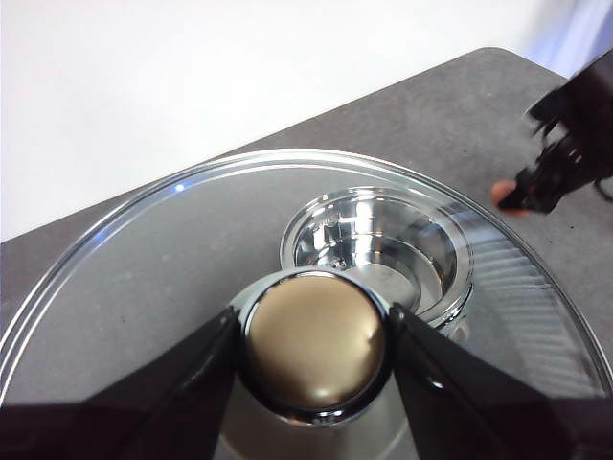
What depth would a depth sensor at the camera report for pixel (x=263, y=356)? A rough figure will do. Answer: Looks like 11 cm.
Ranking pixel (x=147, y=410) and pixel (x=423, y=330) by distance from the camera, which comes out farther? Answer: Pixel (x=423, y=330) is farther.
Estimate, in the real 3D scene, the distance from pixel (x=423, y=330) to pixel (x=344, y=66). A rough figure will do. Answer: I'd say 93 cm.
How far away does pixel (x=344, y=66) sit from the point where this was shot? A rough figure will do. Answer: Maybe 95 cm.
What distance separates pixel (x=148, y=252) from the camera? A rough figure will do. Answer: Maybe 75 cm.
